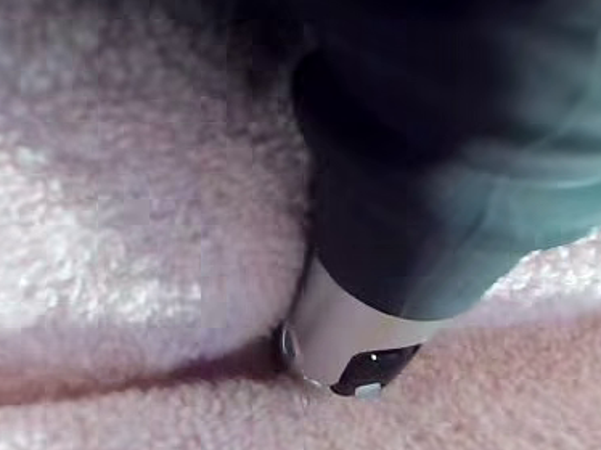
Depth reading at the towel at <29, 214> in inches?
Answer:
That's 3.4in.
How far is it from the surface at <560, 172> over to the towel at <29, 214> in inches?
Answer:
3.4in
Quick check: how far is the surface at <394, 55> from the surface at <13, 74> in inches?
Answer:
Somewhere around 2.4in.
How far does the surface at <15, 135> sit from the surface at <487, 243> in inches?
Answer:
approx 3.1in
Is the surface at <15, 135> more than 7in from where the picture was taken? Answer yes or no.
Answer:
No
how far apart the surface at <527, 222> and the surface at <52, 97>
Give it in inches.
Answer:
My estimate is 3.1in.
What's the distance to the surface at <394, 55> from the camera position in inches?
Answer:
The camera is 2.5in from the surface at <394, 55>.
